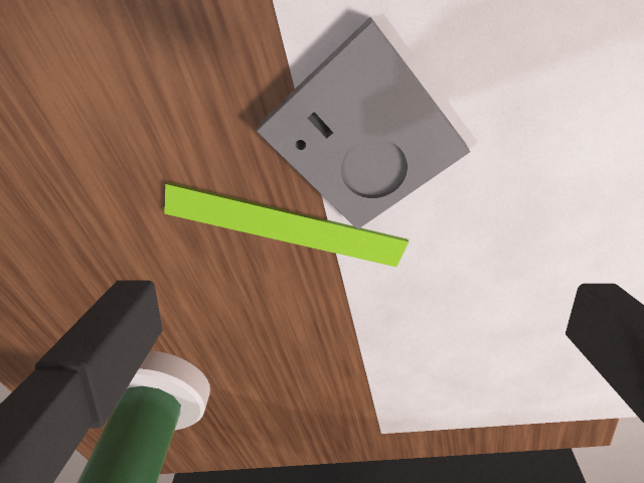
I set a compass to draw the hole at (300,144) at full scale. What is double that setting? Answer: Approximately 6mm.
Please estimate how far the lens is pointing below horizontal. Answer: Approximately 53°.
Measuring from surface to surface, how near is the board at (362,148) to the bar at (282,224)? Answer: Approximately 6mm.
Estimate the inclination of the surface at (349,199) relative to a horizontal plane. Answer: Approximately 0°.
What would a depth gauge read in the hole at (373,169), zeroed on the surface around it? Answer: Approximately 4mm.
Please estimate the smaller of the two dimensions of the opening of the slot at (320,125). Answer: Approximately 5mm.
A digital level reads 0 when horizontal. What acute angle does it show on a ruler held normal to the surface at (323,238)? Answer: Approximately 90°.
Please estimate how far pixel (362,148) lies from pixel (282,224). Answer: Approximately 71mm.
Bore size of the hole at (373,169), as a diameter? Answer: Approximately 35mm.
